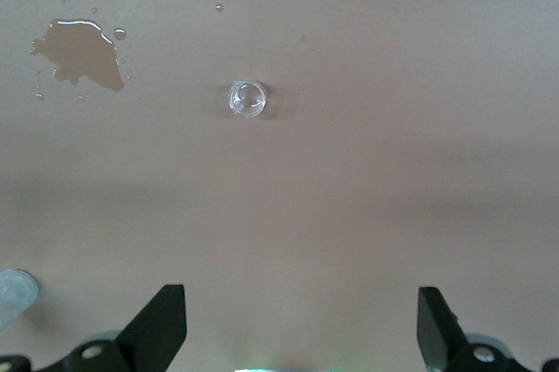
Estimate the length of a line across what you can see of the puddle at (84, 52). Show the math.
Actual span ≈ 11.5 cm
Edge pixels: (32, 45), (115, 57)
Span in the image = sqrt((115 - 32)^2 + (57 - 45)^2) = 84 px
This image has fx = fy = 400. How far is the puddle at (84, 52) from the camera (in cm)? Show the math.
Depth = focal length * actual span / span in the image = 400 * 11.5 / 84 = 54.8 cm
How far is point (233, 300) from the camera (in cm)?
67.8
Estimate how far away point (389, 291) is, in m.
0.687
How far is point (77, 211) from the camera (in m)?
0.625
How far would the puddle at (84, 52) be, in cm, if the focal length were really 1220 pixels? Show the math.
Depth = focal length * actual span / span in the image = 1220 * 11.5 / 84 = 167.0 cm
